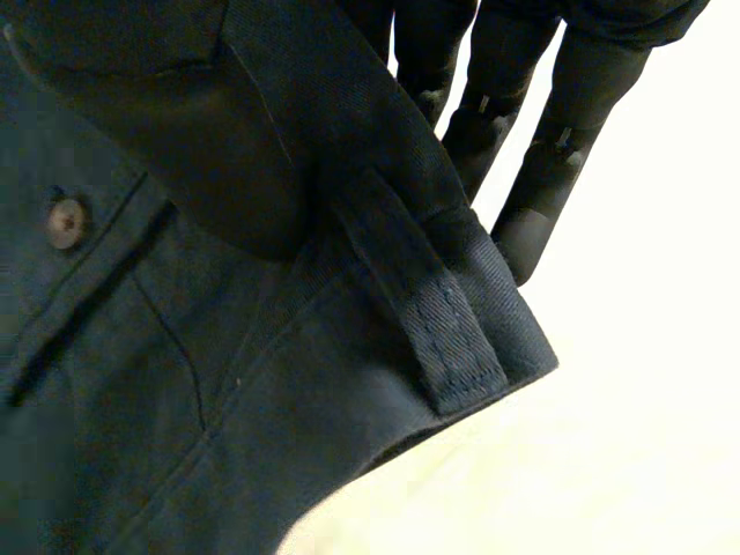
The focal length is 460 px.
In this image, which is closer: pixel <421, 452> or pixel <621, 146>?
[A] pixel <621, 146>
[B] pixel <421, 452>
[B]
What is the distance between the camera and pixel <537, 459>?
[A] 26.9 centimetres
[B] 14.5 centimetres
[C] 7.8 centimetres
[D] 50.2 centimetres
[D]
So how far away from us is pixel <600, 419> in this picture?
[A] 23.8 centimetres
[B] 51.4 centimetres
[B]
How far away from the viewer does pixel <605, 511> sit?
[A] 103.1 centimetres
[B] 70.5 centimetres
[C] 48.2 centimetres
[C]
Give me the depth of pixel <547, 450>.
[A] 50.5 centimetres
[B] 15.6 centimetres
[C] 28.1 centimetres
[A]
